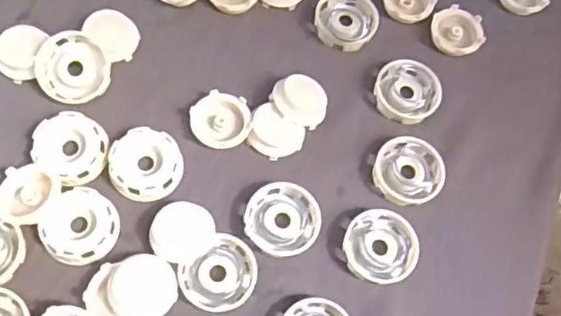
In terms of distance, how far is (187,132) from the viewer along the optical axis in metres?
0.528

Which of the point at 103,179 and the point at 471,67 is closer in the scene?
the point at 103,179

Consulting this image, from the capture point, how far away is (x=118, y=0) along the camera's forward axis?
575 mm

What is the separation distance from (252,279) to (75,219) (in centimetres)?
15.3

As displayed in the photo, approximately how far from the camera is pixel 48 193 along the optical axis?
48.1 centimetres

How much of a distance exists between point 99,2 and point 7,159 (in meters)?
0.174

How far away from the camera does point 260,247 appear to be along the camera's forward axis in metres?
0.492

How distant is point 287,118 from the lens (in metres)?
0.521

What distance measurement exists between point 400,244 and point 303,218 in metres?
0.084

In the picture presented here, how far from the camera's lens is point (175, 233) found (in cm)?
48.3

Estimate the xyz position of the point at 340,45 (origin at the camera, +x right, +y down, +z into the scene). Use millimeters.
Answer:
(58, -109, 577)

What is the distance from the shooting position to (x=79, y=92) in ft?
1.725

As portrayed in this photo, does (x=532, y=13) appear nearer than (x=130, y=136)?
No

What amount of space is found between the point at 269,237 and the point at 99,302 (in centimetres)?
14.3

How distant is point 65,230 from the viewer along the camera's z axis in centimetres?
47.9

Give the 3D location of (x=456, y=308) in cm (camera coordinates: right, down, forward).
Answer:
(14.6, 12.5, 49.5)

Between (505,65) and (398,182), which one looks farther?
(505,65)

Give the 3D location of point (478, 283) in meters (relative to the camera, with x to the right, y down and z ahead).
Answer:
(0.167, 0.105, 0.502)

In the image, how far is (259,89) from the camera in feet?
1.820

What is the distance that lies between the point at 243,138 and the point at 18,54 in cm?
21.0

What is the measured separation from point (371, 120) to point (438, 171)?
0.252ft
